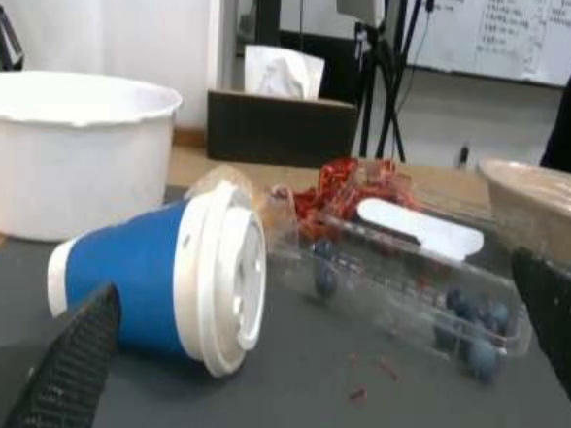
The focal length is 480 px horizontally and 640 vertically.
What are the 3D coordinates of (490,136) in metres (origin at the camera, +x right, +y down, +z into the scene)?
(1.255, -0.354, 2.926)

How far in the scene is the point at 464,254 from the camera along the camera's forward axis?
43.8 centimetres

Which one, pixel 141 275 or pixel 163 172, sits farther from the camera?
pixel 163 172

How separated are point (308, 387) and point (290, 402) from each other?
0.65 inches

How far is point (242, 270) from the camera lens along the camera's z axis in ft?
0.875

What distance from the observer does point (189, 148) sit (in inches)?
29.66

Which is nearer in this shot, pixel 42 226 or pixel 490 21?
pixel 42 226

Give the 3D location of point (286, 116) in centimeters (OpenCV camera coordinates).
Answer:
(0.2, -10.8, 71.0)

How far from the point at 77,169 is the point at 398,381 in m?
0.289

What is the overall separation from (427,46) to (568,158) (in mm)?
968

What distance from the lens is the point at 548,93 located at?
9.383 ft

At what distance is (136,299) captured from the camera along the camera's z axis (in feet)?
0.852

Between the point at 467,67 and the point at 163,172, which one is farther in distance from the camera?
the point at 467,67

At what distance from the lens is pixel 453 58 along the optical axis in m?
2.590

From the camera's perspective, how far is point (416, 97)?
283.0cm

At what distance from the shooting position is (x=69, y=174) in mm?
396

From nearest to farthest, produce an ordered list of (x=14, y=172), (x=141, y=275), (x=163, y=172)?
(x=141, y=275) → (x=14, y=172) → (x=163, y=172)

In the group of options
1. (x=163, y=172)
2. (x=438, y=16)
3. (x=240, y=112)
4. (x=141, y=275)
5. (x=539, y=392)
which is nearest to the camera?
(x=141, y=275)

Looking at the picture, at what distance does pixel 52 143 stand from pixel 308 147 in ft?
1.362

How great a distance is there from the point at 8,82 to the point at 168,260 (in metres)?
0.383

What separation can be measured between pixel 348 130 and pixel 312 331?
42.7cm

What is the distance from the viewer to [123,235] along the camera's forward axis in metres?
0.276

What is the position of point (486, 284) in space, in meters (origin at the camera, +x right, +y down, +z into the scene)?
(0.161, 0.043, 0.381)
